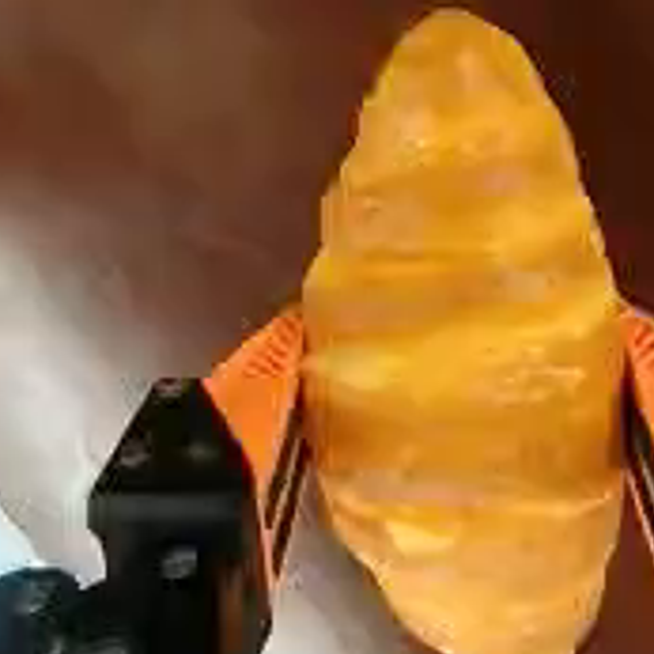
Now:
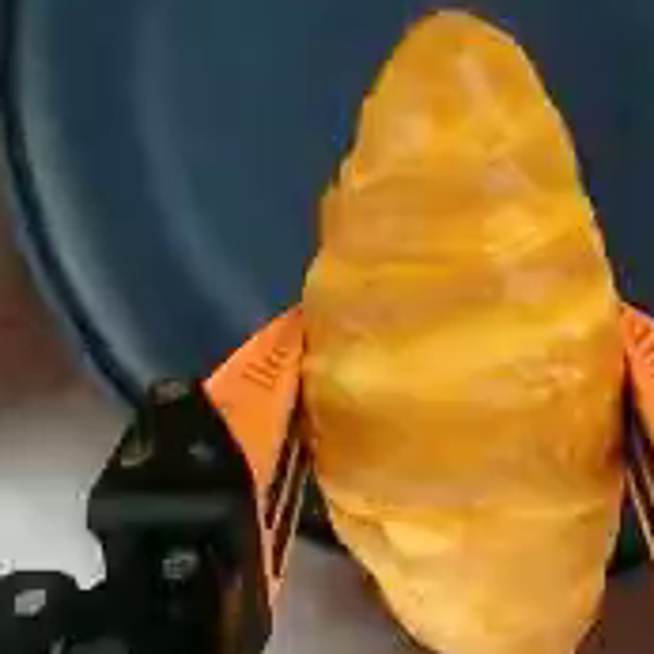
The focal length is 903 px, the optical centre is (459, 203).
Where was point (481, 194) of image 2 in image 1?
moved
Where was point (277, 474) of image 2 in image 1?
on the gripper
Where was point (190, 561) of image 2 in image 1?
on the gripper
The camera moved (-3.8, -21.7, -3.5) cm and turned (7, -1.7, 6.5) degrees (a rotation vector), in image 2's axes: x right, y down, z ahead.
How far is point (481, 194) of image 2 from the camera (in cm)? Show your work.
Match in image 1: it moved, so can't triangulate
Depth ≈ 15.5 cm
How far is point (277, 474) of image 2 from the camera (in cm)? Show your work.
Match in image 1: it moves with the camera, so can't triangulate
Depth ≈ 15.5 cm
